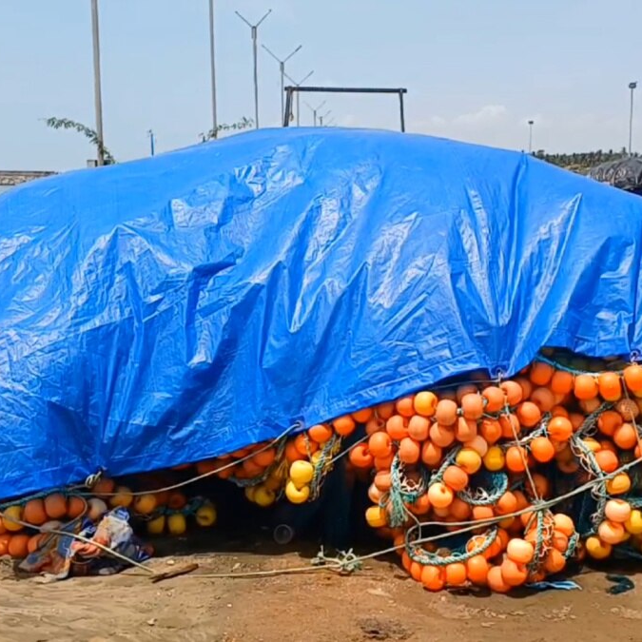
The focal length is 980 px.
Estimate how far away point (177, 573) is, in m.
4.977
